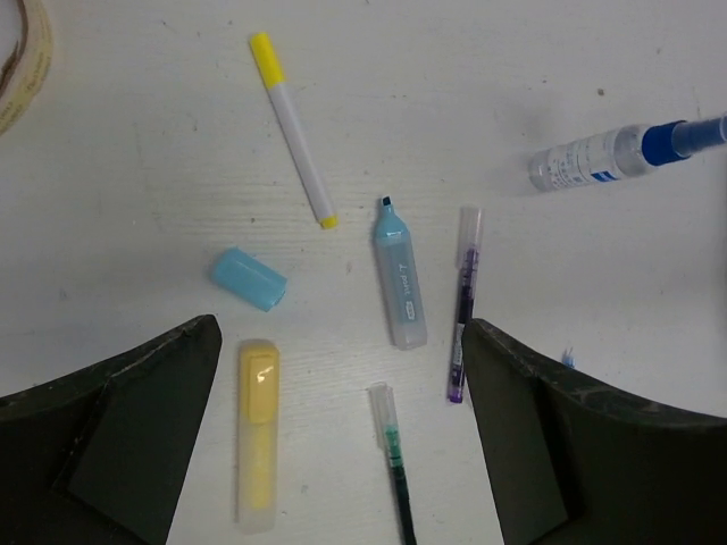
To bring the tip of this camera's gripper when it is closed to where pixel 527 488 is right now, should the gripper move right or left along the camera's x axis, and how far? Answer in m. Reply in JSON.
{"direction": "right", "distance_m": 0.042}

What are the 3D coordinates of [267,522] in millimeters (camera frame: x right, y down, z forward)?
(-57, 160, 288)

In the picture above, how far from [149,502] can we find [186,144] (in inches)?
8.35

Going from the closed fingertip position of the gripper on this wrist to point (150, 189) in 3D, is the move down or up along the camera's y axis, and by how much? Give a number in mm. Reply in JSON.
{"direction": "up", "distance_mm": 67}

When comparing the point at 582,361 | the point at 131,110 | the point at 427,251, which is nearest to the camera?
the point at 131,110

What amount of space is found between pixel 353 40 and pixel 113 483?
0.284m

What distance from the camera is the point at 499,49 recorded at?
32.3cm

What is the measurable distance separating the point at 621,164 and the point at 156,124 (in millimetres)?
277

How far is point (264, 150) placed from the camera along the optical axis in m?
0.275

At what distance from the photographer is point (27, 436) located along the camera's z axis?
65 mm

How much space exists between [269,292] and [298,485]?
13.4 centimetres

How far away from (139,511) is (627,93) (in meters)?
0.431

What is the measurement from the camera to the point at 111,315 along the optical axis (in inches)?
10.00

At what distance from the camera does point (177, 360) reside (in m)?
0.116

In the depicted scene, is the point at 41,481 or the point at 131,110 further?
the point at 131,110

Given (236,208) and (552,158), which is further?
(552,158)

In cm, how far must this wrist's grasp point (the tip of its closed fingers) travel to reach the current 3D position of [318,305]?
14.4

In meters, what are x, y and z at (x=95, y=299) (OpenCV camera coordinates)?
(-0.147, 0.013, 0.251)

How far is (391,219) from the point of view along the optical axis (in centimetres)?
29.3

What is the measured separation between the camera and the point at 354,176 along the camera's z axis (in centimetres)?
29.5

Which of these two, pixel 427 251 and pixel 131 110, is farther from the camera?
pixel 427 251

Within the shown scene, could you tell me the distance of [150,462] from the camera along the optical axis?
0.334ft

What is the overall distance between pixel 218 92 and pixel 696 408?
48.6cm

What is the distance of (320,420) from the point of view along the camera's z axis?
297 millimetres

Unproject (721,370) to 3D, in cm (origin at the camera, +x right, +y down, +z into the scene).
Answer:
(34.9, 8.9, 41.9)

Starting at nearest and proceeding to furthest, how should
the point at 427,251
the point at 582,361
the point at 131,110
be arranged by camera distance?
the point at 131,110
the point at 427,251
the point at 582,361

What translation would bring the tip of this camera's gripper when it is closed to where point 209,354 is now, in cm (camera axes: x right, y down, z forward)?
(-4.1, 0.8, -0.9)
